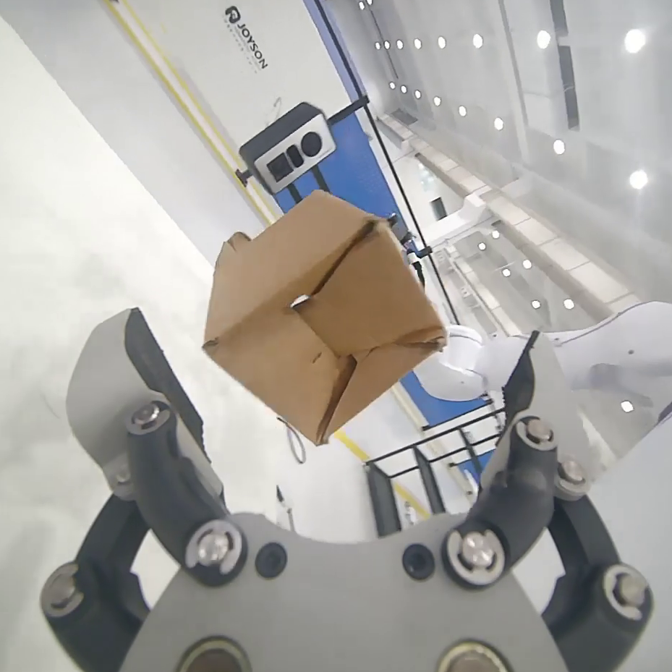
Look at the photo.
Would you say the carton is wider than 7.6 inches? (yes/no)
No

